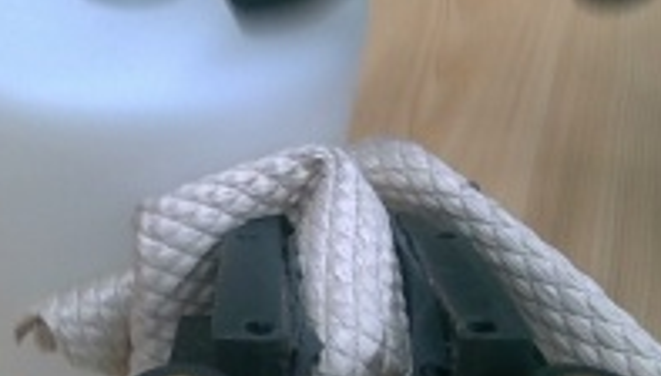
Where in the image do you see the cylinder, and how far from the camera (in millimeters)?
(58, 119), 101 millimeters

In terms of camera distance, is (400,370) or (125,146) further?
(125,146)

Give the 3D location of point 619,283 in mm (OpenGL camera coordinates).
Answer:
(98, -33, -257)

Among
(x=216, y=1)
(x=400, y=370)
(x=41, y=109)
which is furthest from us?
(x=216, y=1)

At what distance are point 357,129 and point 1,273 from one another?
0.626 feet

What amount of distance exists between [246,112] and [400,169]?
0.023 metres

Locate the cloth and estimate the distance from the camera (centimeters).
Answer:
[343,213], 9.1 centimeters

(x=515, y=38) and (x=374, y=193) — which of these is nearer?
(x=374, y=193)

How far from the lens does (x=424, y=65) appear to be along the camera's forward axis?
33.9cm

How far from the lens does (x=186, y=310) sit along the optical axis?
0.306 ft

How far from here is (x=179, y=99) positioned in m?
0.105

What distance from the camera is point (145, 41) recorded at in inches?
4.41

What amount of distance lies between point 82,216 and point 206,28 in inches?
1.53

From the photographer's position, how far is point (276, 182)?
0.312ft

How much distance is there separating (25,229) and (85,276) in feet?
0.035

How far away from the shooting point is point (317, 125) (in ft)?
0.346

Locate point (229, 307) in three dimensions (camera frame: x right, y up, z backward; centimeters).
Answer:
(-1.1, -1.3, -7.5)

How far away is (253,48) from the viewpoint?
0.115 m

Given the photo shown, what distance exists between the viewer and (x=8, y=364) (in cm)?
14.8
